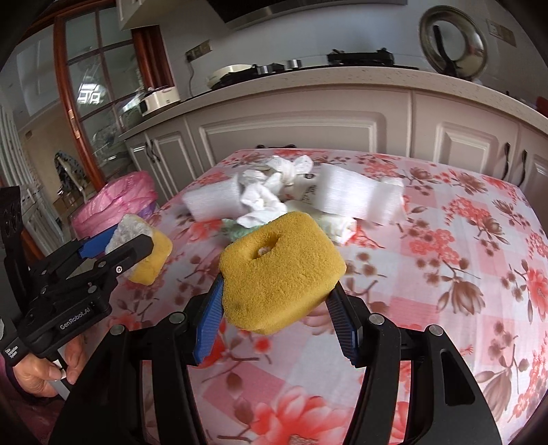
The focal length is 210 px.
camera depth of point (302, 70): 37.5 centimeters
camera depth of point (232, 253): 11.8 centimeters
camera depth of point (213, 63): 100.5 centimeters
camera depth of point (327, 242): 10.9 centimeters
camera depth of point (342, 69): 33.1 centimeters
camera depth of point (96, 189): 104.2 centimeters
